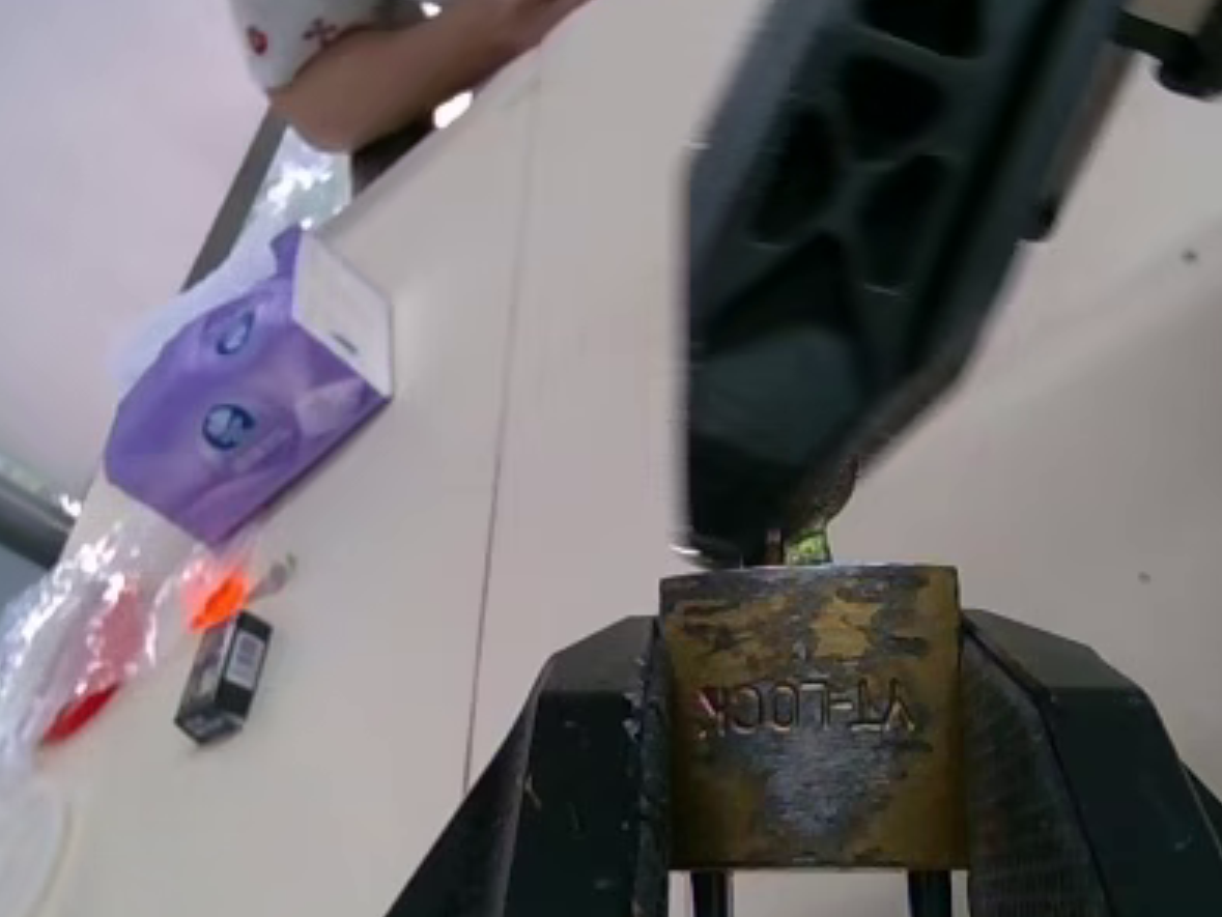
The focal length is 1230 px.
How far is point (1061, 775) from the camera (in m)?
0.071
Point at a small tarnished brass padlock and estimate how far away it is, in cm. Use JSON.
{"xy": [810, 676], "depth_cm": 9.5}
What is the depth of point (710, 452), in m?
0.104
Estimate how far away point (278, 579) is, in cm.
51.0
